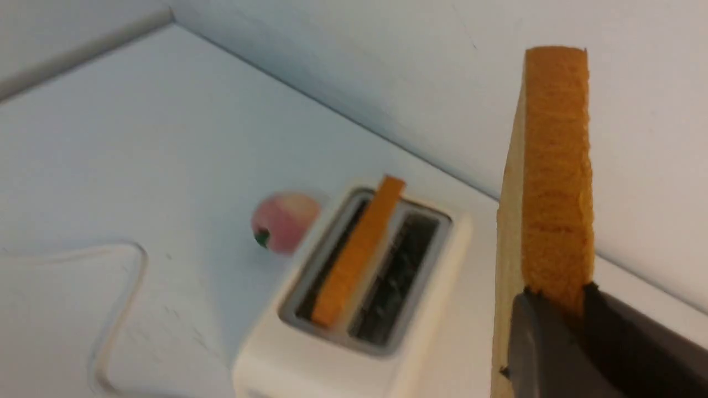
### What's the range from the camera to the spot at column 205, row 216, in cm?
I'd say 64.5 centimetres.

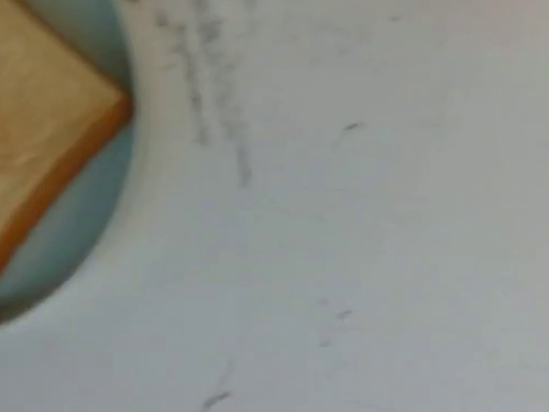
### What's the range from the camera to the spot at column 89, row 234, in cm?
I'd say 40.1 centimetres.

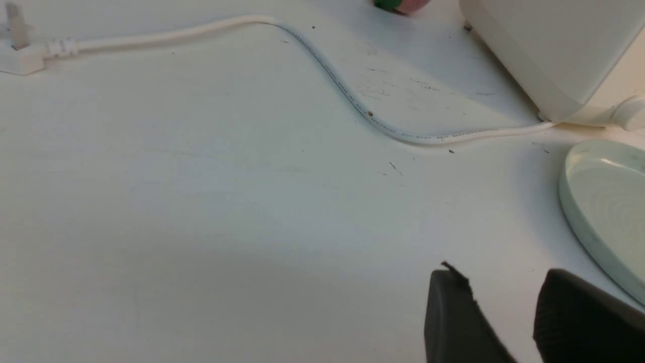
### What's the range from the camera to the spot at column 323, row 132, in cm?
I'd say 31.9 centimetres.

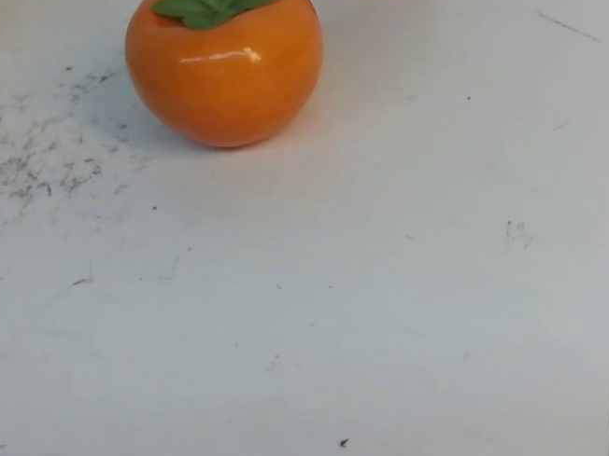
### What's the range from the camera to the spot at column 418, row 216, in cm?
I'd say 32.7 centimetres.

